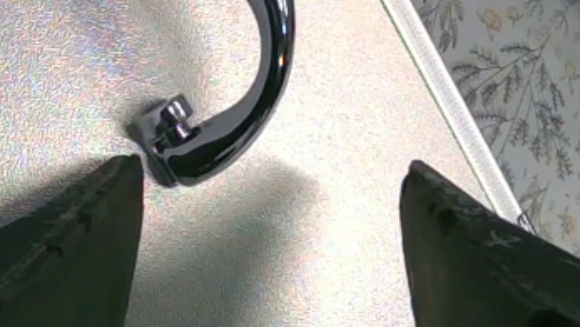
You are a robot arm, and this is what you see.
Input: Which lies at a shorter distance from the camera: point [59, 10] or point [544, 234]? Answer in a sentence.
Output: Point [59, 10] is closer.
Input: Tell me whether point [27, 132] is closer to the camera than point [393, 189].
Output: yep
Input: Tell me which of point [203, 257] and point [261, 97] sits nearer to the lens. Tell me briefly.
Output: point [261, 97]
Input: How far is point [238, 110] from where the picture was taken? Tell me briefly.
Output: Close to 14.8 centimeters.
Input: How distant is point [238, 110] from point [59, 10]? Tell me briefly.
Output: Straight line: 4.5 centimeters.
